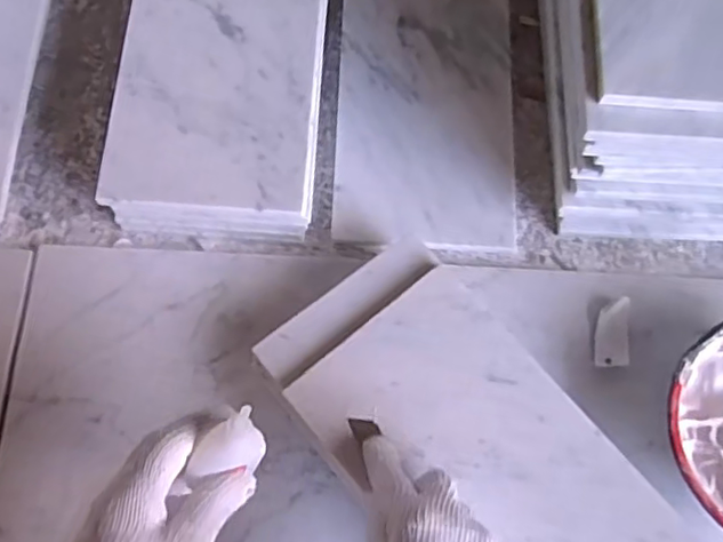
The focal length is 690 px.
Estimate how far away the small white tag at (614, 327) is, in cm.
54.1
